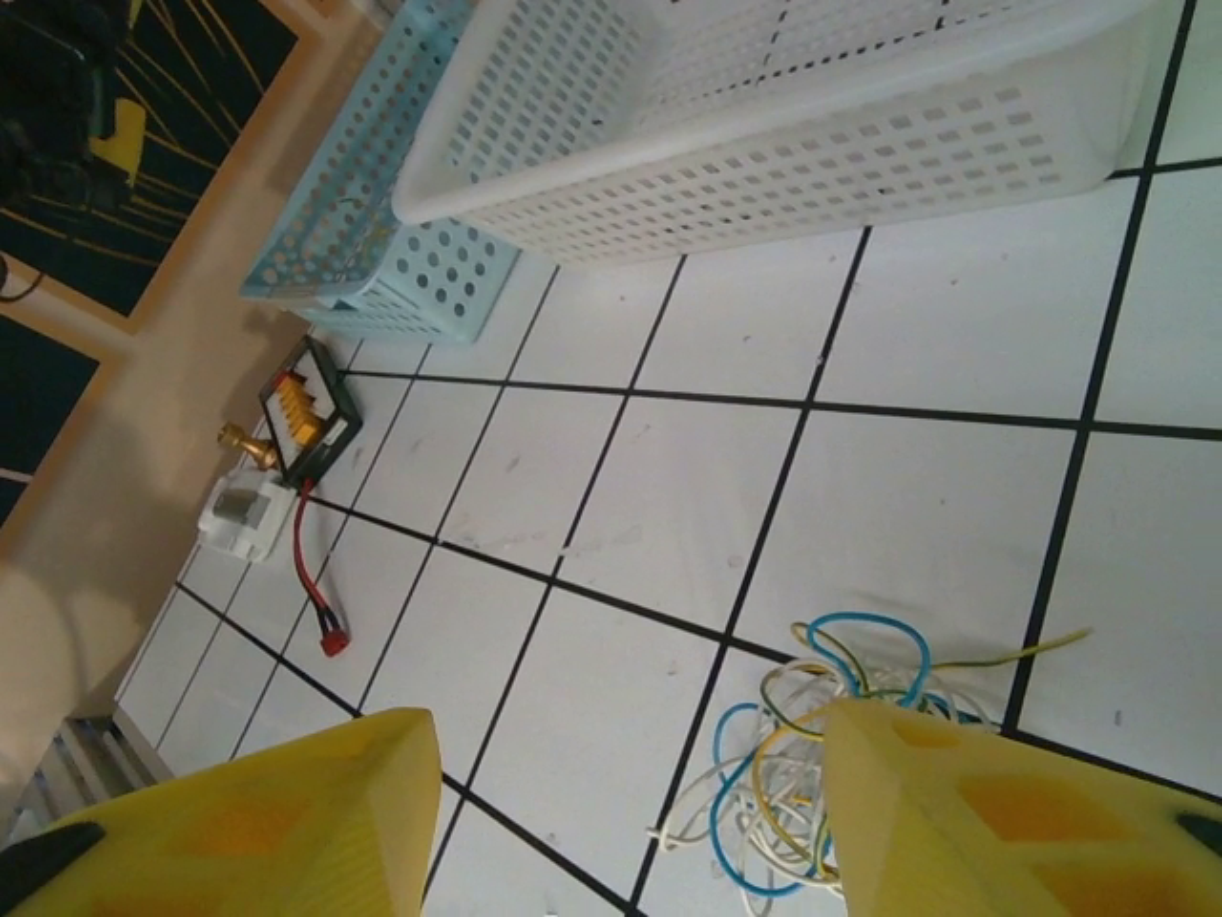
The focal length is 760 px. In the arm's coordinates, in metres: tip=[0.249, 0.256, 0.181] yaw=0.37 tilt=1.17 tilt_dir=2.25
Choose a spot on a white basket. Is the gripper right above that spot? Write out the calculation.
White basket: pixel (936, 94)
Spot straight below the gripper: (993, 873)
Gap right in the image: about 0.064 m (as if seen from straight overhead; perspective puts the point's pixel left of the landing spot)
Gap up in the image: about 0.190 m
Image right, in the arm's axes = (cos(yaw), sin(yaw)) = (cos(0.37), sin(0.37)) = (0.932, 0.362)
Image up, in the arm's axes = (-sin(yaw), cos(yaw)) = (-0.362, 0.932)
Move = gap right * image right + gap up * image up = 0.064 * (0.932, 0.362) + 0.190 * (-0.362, 0.932) = (-0.009, 0.200) m
Target = tip + move = (0.249, 0.256) + (-0.009, 0.200) = (0.240, 0.456) m
Distance to move = sqrt((-0.009)^2 + 0.200^2) = 0.200 m
Lined up (within 0.02 m)? 0.200 >= 0.02, so no
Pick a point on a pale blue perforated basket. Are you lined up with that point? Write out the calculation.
Pale blue perforated basket: pixel (396, 276)
Spot straight below the gripper: (993, 873)
Gap right in the image: about -0.214 m
Gap up in the image: about 0.313 m
Image right, in the arm's axes = (cos(yaw), sin(yaw)) = (cos(0.37), sin(0.37)) = (0.932, 0.362)
Image up, in the arm's axes = (-sin(yaw), cos(yaw)) = (-0.362, 0.932)
Move = gap right * image right + gap up * image up = -0.214 * (0.932, 0.362) + 0.313 * (-0.362, 0.932) = (-0.313, 0.214) m
Target = tip + move = (0.249, 0.256) + (-0.313, 0.214) = (-0.064, 0.470) m
Distance to move = sqrt((-0.313)^2 + 0.214^2) = 0.379 m
Lined up (within 0.02 m)? 0.379 >= 0.02, so no
